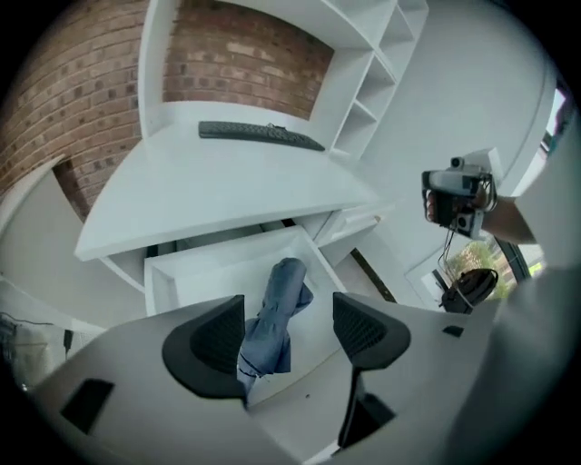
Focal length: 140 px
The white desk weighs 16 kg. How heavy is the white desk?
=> The white desk weighs 16 kg.
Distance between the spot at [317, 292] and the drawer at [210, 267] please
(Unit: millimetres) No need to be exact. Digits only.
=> 249
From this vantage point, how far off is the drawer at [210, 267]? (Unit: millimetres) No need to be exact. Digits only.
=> 264
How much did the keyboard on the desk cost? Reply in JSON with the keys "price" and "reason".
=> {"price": null, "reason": "The price can't be told from the photo."}
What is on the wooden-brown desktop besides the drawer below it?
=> The desktop is white, not brown.
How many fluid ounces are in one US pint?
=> 16 US fluid ounces
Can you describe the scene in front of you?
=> I'm looking down at a white desk with an open drawer, and a rolled or folded blue-grey fabric-like item lies in the drawer between my gripper's fingers. A dark keyboard rests on the desk, with white shelving and a brick wall behind it. On the right, someone's hand is holding another device with cables attached.
